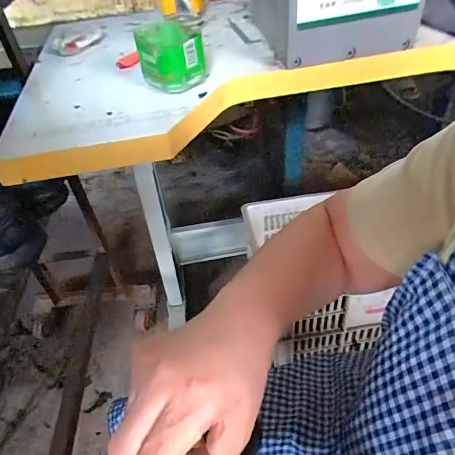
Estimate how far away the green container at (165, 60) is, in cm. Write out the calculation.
Opposite edges: (138, 57), (205, 57)
Actual span: about 9.3 cm
Apparent span = 205 - 138 = 67 px
Focal length: about 390 px
Depth = focal length * actual span / apparent span = 390 * 9.3 / 67 = 54.1 cm
